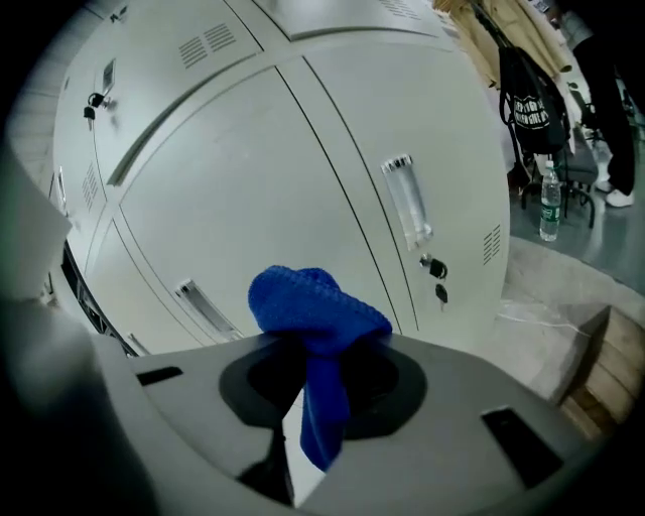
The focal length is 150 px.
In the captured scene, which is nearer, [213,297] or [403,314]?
[213,297]

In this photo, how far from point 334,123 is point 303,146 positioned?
0.041 meters

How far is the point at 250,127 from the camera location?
0.393ft

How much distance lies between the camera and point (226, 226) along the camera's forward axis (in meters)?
0.148

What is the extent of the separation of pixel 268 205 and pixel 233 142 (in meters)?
0.078

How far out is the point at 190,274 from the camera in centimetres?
15.9

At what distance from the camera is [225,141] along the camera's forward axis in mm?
120

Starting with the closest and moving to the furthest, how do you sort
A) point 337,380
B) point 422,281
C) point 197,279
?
point 337,380
point 197,279
point 422,281

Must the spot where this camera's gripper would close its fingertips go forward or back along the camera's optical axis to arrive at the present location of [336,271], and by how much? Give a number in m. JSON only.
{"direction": "forward", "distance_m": 0.073}

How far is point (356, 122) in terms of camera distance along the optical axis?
0.130 meters

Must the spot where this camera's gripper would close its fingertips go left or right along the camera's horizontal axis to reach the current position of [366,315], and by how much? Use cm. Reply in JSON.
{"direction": "right", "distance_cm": 3.0}

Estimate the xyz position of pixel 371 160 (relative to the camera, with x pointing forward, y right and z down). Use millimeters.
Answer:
(145, 50, -100)

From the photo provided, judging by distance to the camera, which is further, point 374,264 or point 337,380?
point 374,264

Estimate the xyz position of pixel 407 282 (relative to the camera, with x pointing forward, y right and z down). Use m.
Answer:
(0.199, 0.118, 0.041)

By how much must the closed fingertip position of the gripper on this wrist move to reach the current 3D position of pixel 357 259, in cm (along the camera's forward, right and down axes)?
(7.2, 4.6, -4.6)

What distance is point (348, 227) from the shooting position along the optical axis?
0.541 feet

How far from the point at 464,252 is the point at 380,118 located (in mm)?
233

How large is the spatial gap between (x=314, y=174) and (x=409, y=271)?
172 mm

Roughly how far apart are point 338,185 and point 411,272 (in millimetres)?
151

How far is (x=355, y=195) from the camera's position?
15.5cm

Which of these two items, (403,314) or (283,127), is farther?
(403,314)

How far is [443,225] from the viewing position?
0.179 meters

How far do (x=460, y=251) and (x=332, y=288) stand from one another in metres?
0.239

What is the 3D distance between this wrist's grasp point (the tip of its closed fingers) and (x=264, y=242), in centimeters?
10.3

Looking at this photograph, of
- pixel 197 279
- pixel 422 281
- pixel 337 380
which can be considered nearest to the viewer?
pixel 337 380

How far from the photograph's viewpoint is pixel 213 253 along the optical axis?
155 mm

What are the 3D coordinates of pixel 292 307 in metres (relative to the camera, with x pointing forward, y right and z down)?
(0.085, -0.019, 0.032)
